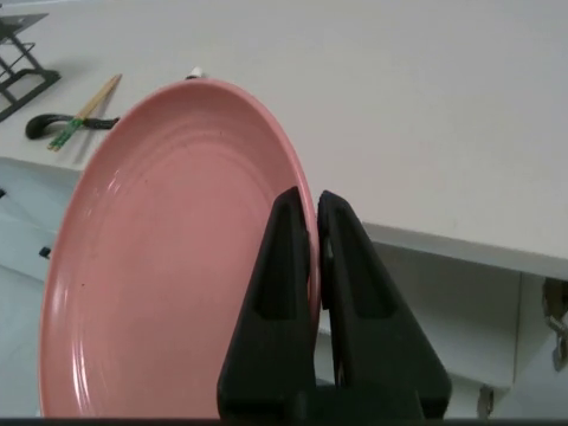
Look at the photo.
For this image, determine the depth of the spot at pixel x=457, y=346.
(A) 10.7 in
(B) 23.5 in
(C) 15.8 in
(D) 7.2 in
B
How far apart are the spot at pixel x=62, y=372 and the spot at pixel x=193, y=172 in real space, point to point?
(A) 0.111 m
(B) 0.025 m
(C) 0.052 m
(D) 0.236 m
A
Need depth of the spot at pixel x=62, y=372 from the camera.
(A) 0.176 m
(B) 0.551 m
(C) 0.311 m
A
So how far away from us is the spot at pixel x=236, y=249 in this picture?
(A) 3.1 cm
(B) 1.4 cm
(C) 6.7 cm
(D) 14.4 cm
D
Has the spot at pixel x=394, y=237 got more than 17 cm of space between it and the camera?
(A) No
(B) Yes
B
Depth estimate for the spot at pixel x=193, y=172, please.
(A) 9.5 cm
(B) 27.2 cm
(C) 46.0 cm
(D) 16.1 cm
D
